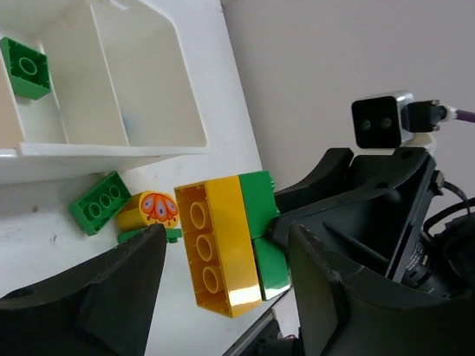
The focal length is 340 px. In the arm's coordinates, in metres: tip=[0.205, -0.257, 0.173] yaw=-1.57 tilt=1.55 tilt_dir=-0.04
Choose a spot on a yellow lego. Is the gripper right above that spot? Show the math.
Yellow lego: pixel (217, 236)
Going straight down, the gripper lands at: (218, 234)
Error right in the image ≈ 0.001 m
Error up in the image ≈ 0.000 m
Image right, in the arm's axes = (cos(yaw), sin(yaw)) = (cos(-1.57), sin(-1.57)) = (0.001, -1.000)
Image up, in the arm's axes = (-sin(yaw), cos(yaw)) = (1.000, 0.001)
Move = error right × image right + error up × image up = 0.001 × (0.001, -1.000) + 0.000 × (1.000, 0.001) = (0.000, -0.001) m
New position = tip + move = (0.205, -0.257) + (0.000, -0.001) = (0.205, -0.258) m
Distance to move = √(0.000² + (-0.001)²) = 0.001 m
Lined up (within 0.02 m)? 0.001 < 0.02, so yes
